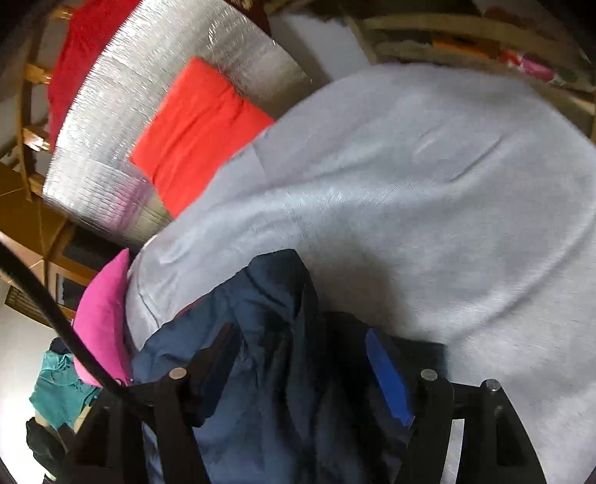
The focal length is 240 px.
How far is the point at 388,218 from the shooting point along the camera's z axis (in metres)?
0.194

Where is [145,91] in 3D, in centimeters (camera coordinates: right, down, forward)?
(-47.7, -49.4, 52.2)

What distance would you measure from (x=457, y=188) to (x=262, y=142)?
388 millimetres

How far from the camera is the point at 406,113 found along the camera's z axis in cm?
23.5

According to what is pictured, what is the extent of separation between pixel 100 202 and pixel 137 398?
1009 mm

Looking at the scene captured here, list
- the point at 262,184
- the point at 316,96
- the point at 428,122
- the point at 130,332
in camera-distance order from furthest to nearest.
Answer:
the point at 130,332 → the point at 316,96 → the point at 262,184 → the point at 428,122

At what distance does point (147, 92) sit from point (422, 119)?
2.524ft

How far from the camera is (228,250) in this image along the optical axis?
33.7 centimetres

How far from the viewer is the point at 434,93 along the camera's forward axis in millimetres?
221

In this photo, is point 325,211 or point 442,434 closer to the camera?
point 442,434

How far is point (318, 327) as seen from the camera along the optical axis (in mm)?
142

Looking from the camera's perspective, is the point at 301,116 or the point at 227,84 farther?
the point at 227,84

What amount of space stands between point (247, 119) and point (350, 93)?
0.289 meters

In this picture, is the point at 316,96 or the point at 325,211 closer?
the point at 325,211

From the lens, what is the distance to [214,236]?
38.2 cm

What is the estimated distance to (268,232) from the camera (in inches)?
11.45

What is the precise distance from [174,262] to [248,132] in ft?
1.158

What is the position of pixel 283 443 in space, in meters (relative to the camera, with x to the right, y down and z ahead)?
(-0.008, 0.108, 0.093)

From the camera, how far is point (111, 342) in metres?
0.424

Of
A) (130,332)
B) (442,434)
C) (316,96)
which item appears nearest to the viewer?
(442,434)

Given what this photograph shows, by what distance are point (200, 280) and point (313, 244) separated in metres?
0.221

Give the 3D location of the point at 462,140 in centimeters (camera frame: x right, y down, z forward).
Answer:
(15.7, -10.3, 17.3)

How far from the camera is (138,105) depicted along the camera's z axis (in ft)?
1.783
